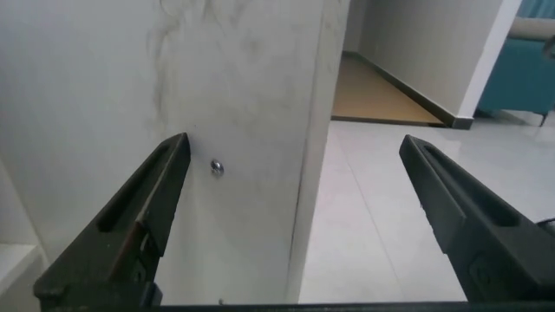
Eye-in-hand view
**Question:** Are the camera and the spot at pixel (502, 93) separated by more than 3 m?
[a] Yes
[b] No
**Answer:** b

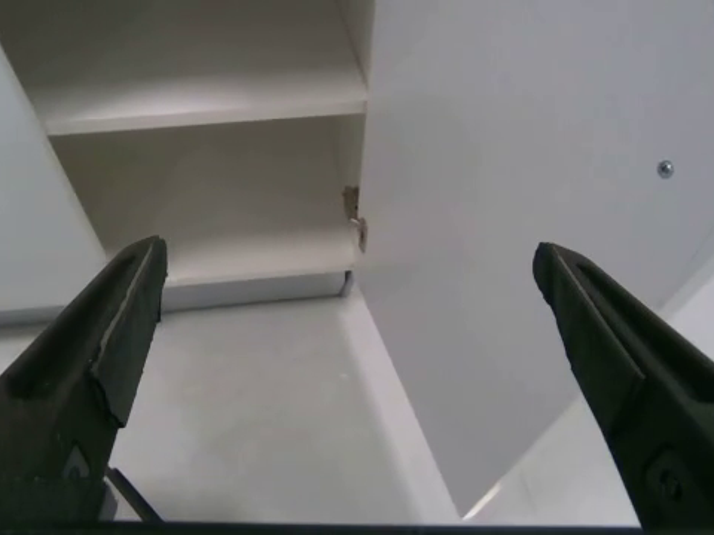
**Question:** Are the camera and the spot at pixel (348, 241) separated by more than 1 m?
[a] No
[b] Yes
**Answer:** a

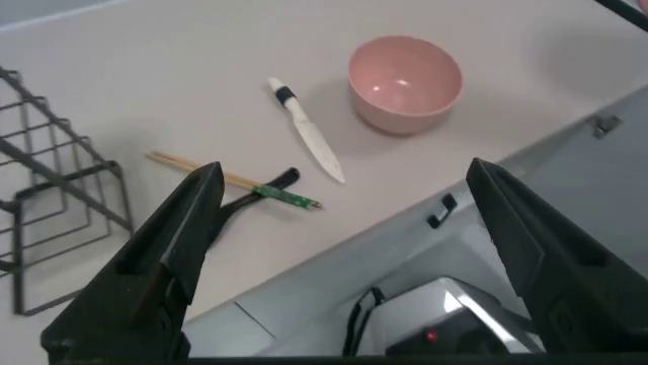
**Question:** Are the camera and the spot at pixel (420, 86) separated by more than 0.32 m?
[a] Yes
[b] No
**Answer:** a

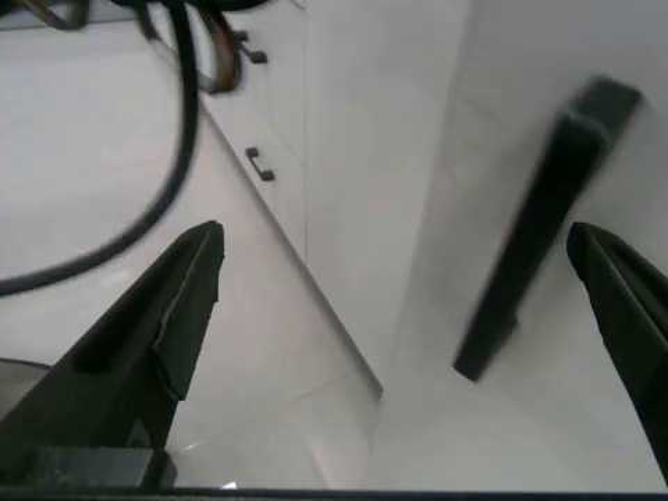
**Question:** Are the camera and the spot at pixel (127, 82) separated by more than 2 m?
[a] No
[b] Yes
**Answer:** a

